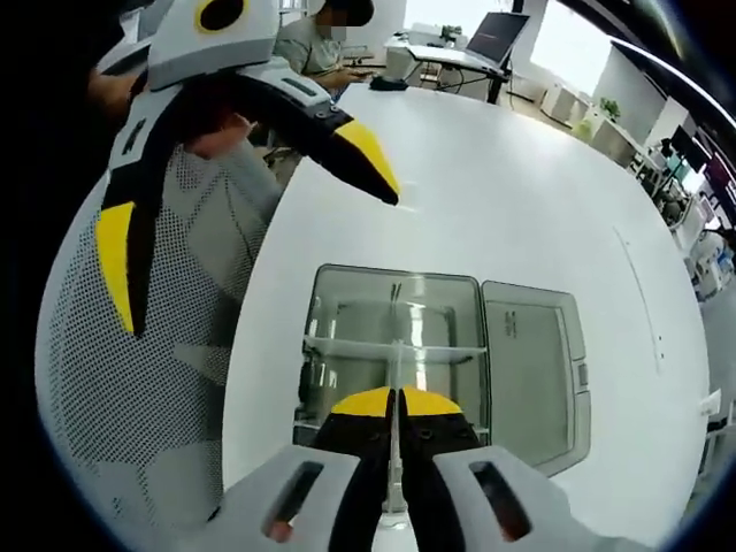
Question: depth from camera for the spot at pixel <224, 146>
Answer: 12.3 cm

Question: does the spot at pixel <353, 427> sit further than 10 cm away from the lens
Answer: no

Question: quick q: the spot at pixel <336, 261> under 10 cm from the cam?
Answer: no

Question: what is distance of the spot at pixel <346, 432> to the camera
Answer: 6.8 cm

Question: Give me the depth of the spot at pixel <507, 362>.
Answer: 15.9 cm

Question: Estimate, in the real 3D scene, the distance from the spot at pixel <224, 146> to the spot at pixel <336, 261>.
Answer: 14.4 cm

